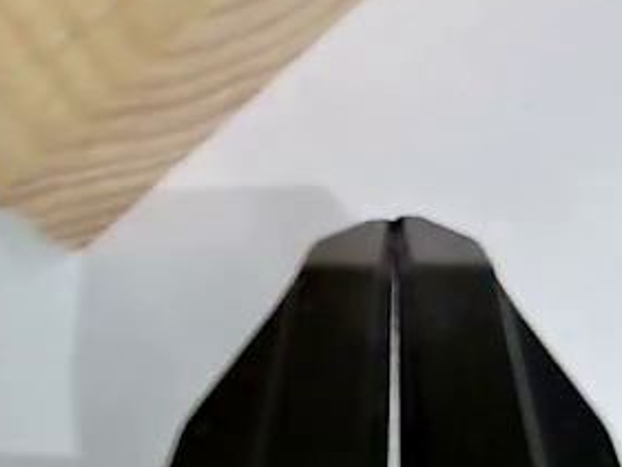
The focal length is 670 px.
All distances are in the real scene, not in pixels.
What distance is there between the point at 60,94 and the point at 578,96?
94 millimetres

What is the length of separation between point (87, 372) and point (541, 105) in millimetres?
103

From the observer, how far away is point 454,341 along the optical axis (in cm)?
6.8

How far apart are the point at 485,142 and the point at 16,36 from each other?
0.088 metres

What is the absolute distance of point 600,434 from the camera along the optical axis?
63mm

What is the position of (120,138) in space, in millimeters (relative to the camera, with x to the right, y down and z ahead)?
(-34, -17, 126)

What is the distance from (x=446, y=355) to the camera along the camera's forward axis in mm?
67

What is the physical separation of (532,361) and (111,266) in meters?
0.097

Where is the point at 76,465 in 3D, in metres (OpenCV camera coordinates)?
(-0.044, 0.044, 0.135)

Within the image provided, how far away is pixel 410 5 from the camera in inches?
5.25

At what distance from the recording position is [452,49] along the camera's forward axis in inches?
5.13

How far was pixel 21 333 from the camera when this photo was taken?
142 millimetres

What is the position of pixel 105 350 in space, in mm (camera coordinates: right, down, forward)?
(-40, 23, 138)

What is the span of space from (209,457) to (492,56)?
0.314 feet

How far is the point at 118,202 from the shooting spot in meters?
0.139

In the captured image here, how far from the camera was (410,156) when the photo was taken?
0.130 metres

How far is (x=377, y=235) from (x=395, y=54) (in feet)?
0.193

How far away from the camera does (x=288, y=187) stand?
0.135 m
